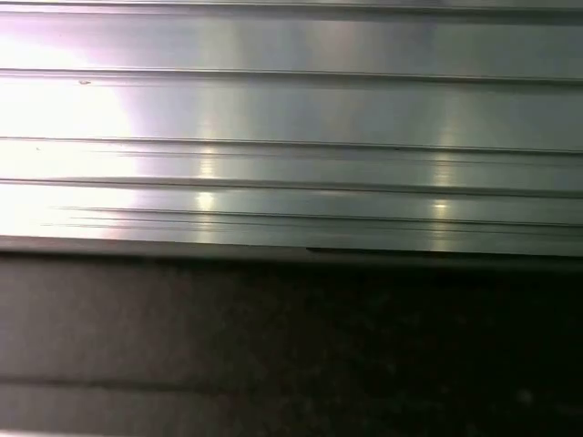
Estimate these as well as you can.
[INFO] depth to the point at (480, 153) (centimetres): 20.4
[INFO] the point at (291, 140) camera range (centimetres): 20.4
[INFO] the point at (395, 69) range from camera (centimetres): 20.0
[INFO] the point at (150, 152) depth (centimetres): 21.3
[INFO] the point at (288, 69) depth estimate (centimetres): 20.2
